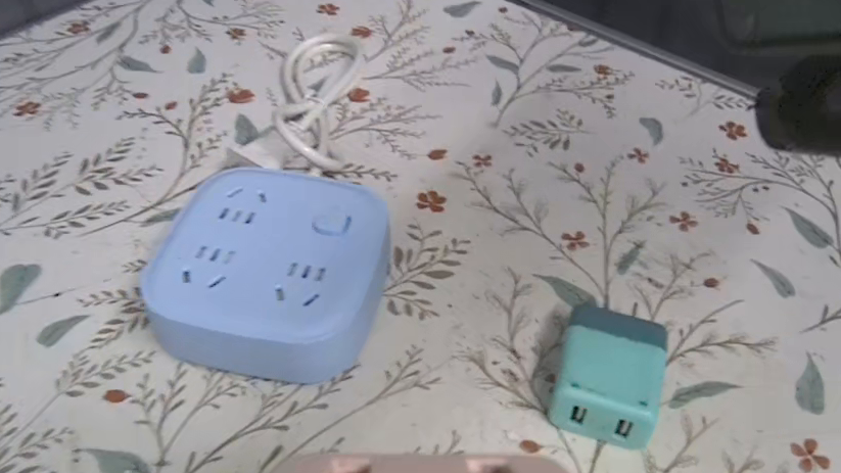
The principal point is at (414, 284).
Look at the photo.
<question>What are the camera-frame x, y, z coordinates of the teal plug, in metres? The axes are x right, y down, z forward.</question>
<answer>0.072, 0.039, 0.265</answer>
